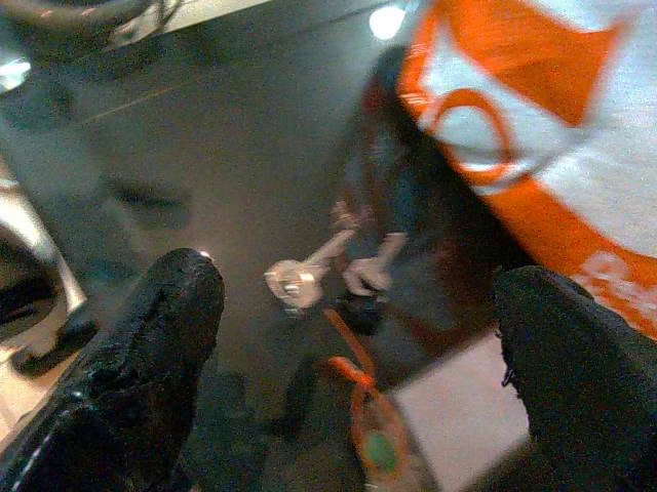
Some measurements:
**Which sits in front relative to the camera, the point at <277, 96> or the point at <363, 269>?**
point at <363, 269>

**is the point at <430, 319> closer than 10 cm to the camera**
nope

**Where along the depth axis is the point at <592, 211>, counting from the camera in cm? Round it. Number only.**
19

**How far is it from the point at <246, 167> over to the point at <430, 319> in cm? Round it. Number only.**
14

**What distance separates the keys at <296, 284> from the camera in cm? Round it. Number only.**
21

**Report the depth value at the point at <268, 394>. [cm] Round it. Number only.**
20

